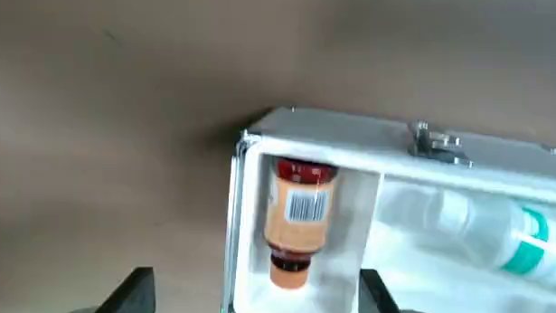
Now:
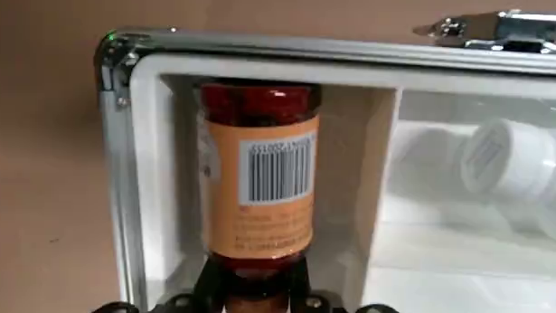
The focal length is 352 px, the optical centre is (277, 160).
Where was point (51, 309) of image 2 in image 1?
hidden
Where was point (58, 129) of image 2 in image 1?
[172, 151]
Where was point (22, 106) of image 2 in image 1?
[151, 134]
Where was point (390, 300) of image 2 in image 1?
hidden
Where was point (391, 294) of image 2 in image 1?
hidden
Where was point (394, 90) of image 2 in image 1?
[379, 173]
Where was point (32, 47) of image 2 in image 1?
[164, 98]
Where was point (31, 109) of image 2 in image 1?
[157, 137]
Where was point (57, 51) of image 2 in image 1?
[179, 102]
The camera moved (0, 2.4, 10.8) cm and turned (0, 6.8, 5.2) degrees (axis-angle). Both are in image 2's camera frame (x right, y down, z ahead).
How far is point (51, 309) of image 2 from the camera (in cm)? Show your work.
Match in image 1: hidden, so can't triangulate
Depth ≈ 29.6 cm
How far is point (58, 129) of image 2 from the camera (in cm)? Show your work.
Match in image 1: (172, 151)
Lens distortion: small
With the camera's turn undone = (172, 151) rotated by (0, -6.8, -5.2) degrees = (124, 163)
Shift in x = 124 - 58 = 66 px
Pixels from centre = 124 - 277 = -153 px
Depth = (focal length * move right - pixels from centre * move ahead) / shift = (352 * 0 - (-153) * 10.8) / 66 = (0 - (-1652.4)) / 66 = 1652.4 / 66 = 25.0 cm
